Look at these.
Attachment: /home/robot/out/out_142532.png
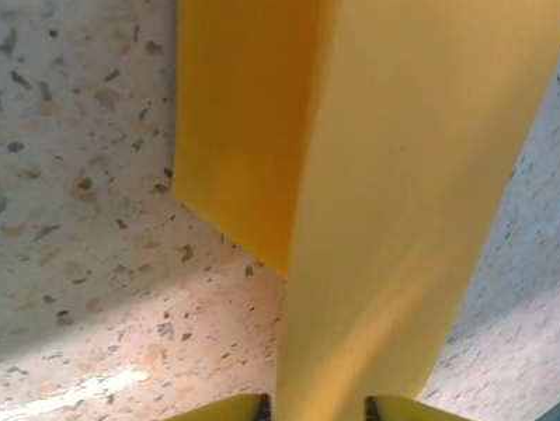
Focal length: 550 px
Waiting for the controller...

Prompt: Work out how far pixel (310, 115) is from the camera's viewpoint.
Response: Approx. 8.4cm.

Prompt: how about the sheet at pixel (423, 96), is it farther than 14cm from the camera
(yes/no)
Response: No.

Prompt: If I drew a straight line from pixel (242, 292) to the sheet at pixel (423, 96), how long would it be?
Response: Approx. 5.6cm.

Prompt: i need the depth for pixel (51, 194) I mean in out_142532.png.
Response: Approx. 8.5cm.

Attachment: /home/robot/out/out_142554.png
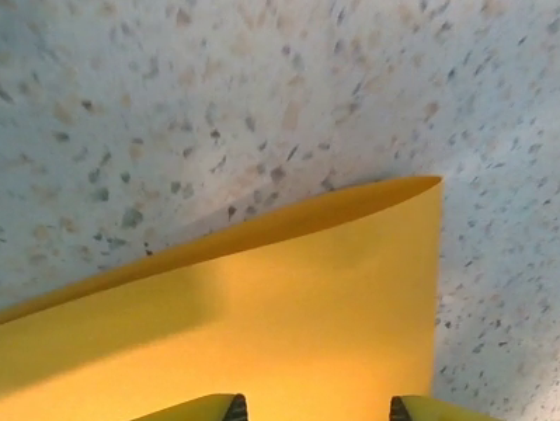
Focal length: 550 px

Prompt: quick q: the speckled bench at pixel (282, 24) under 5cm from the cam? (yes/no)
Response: No.

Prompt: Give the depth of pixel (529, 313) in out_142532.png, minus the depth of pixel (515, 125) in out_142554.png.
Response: 9.5cm.

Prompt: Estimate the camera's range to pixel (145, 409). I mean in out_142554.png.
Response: Approx. 11.1cm.

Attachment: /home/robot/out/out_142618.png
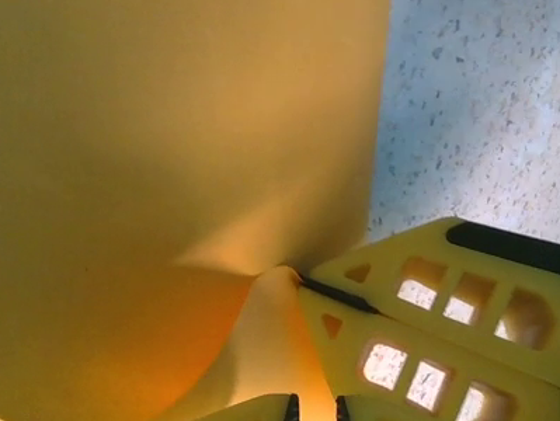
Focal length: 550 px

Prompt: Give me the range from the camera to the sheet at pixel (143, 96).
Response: Approx. 9.0cm.

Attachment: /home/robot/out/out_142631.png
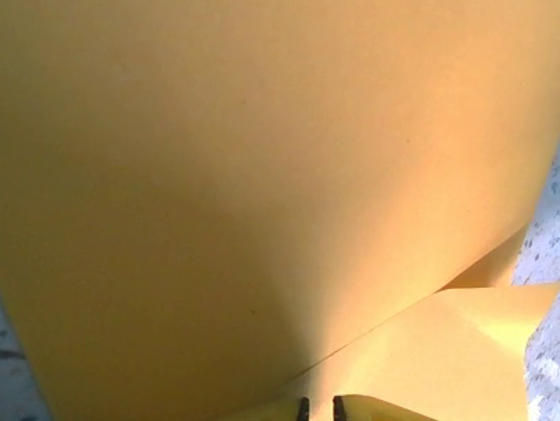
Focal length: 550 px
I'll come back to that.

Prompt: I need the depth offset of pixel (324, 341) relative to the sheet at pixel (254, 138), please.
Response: Approx. 2.6cm.

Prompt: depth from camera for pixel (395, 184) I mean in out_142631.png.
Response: Approx. 8.2cm.

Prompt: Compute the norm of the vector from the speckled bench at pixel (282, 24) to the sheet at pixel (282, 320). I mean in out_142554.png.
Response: Approx. 6.2cm.

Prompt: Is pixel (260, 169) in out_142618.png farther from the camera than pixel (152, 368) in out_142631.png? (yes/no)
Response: Yes.

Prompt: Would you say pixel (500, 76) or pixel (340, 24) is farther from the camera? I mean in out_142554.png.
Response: Pixel (500, 76).

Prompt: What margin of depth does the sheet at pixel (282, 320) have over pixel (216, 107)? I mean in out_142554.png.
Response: Approx. 2.3cm.

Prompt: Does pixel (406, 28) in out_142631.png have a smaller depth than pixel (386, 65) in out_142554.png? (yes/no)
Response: Yes.

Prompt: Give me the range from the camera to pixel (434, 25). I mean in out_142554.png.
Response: Approx. 11.5cm.

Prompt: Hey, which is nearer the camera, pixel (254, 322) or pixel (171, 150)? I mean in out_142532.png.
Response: Pixel (171, 150).

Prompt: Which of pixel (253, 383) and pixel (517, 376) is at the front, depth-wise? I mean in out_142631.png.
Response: Pixel (253, 383).

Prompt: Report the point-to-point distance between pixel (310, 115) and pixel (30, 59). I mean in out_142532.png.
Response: Approx. 4.0cm.

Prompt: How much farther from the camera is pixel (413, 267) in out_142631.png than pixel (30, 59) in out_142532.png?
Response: 2.2cm.

